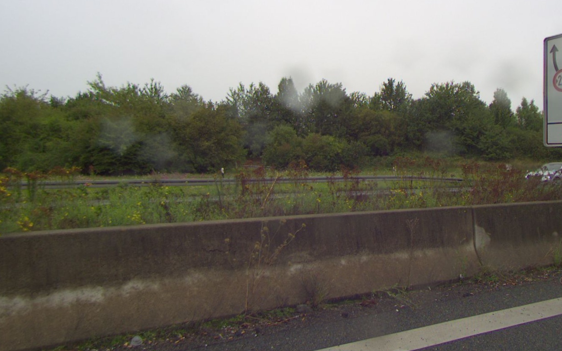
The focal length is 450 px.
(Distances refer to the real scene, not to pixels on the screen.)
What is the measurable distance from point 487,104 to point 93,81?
54821 mm

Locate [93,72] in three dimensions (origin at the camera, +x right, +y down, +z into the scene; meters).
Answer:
(-15.13, -8.07, 36.91)

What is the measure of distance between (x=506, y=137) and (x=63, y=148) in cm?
5357

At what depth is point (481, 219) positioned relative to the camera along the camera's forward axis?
535 centimetres

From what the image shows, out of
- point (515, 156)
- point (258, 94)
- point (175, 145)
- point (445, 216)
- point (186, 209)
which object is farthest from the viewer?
point (258, 94)

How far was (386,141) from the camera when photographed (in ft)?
202

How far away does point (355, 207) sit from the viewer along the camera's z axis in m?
5.27

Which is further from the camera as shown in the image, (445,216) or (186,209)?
(445,216)

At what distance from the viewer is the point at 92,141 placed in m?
32.0

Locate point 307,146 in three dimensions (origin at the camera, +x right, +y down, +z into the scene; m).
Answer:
(2.46, -2.53, 40.01)

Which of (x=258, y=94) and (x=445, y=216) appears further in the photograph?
(x=258, y=94)

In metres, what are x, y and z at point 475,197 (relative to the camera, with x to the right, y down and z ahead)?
(2.80, 0.31, 6.29)

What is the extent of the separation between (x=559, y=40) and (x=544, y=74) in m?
0.63

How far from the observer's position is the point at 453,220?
5.13 meters

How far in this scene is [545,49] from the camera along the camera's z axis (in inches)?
318

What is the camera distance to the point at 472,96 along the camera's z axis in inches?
2462

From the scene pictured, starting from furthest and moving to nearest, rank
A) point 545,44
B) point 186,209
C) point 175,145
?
point 175,145 → point 545,44 → point 186,209

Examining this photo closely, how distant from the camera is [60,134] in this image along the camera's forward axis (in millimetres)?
35563

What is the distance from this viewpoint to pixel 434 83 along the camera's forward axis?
6384cm

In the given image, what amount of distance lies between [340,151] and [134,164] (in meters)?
18.1

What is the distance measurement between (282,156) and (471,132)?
32.6m

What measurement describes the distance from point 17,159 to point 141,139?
9.04m

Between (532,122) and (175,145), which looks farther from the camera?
(175,145)
